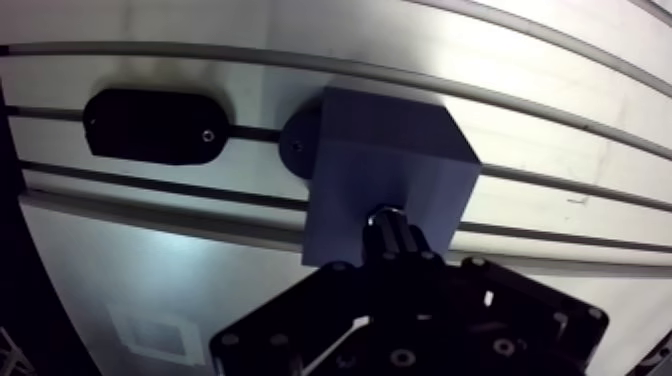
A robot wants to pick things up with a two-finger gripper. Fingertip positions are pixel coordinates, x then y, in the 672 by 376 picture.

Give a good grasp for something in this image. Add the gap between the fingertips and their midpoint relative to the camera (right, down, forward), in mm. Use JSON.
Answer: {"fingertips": [[150, 76], [157, 167]], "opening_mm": 65, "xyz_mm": [-107, -43, 226]}

